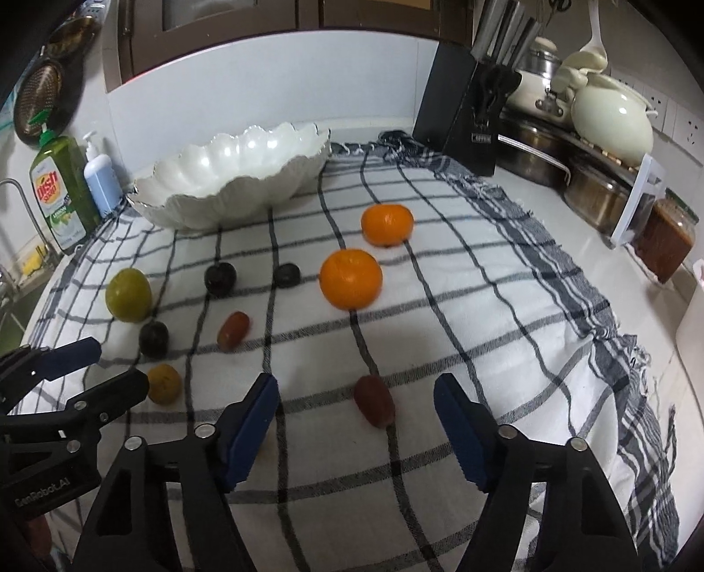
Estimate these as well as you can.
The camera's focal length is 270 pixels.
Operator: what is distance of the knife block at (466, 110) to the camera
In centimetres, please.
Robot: 30.4 cm
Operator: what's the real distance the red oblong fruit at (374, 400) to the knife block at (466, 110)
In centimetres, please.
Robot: 40.6 cm
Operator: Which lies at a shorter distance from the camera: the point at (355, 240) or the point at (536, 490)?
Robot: the point at (536, 490)
